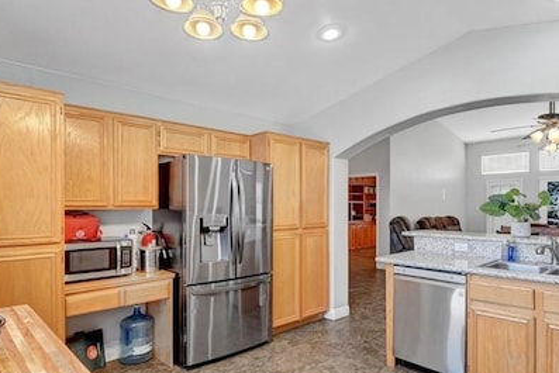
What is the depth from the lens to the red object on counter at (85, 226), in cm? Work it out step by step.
Edge pixels: (64, 227), (100, 227)
True size across the line of sight: about 29.6 cm
Size in pixels = 100 - 64 = 36 px
Focal length: about 380 px
Distance from the camera = focal length * true size / size in pixels = 380 * 29.6 / 36 = 312.4 cm
